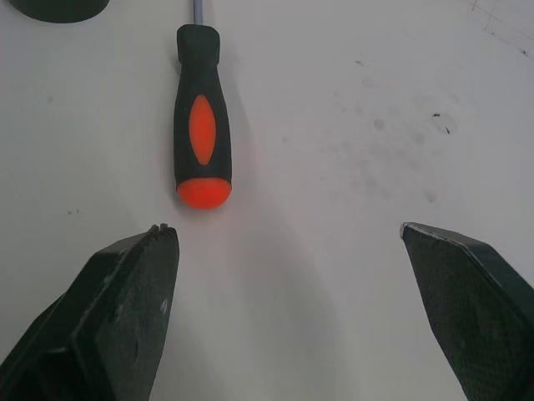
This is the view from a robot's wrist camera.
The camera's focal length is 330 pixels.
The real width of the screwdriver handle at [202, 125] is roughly 0.9 in.
